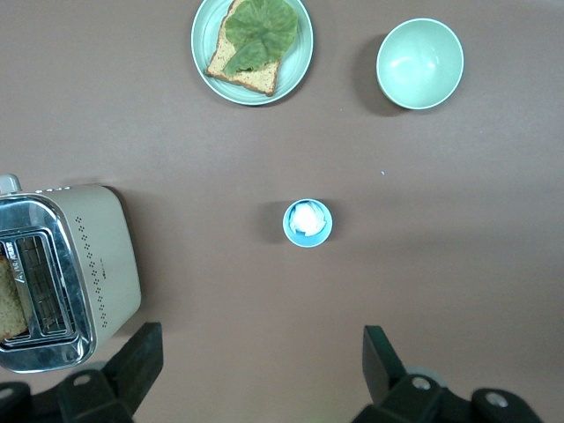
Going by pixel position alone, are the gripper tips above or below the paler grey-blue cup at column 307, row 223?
below
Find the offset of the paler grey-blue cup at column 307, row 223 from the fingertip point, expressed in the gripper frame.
5.0 cm right, then 1.0 cm up, then 44.1 cm forward
